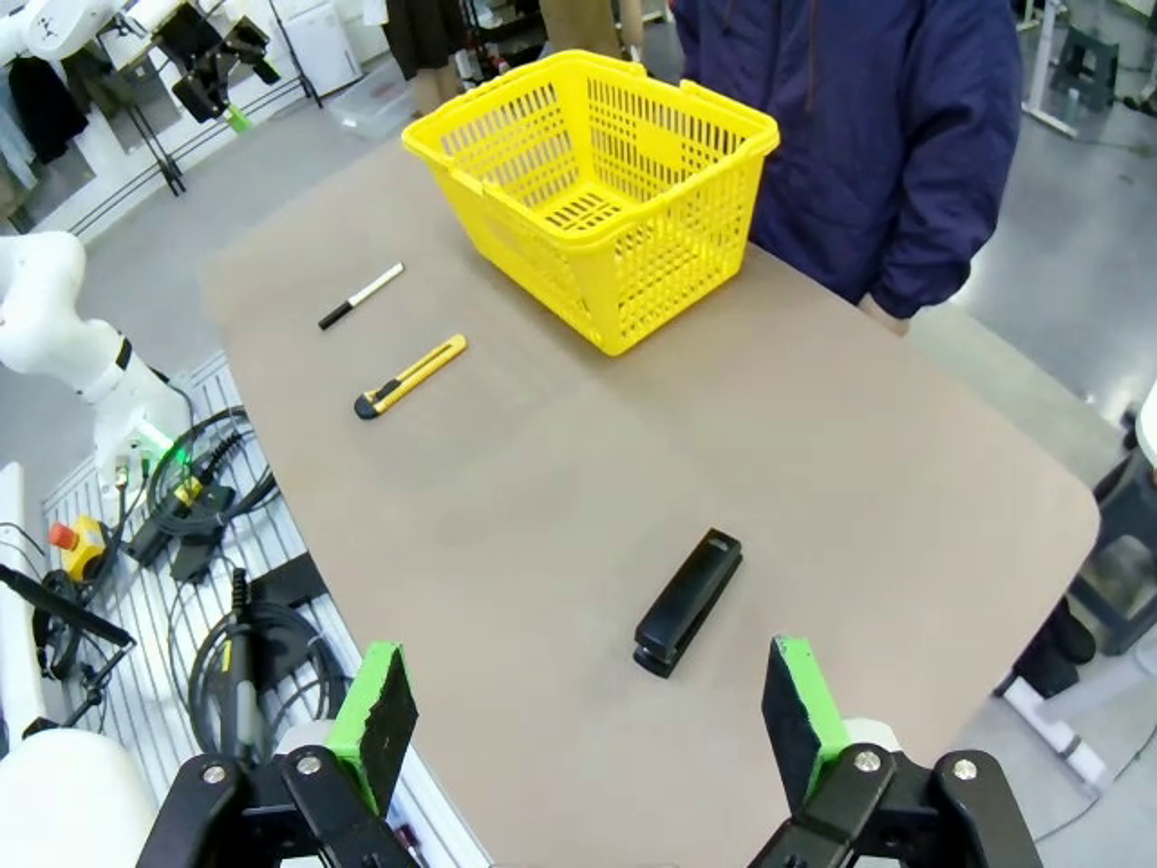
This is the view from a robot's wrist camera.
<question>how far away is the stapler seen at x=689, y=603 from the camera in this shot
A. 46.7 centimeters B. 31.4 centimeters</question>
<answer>A</answer>
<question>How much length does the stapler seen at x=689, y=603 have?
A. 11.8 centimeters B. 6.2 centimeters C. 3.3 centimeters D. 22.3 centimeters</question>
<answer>A</answer>
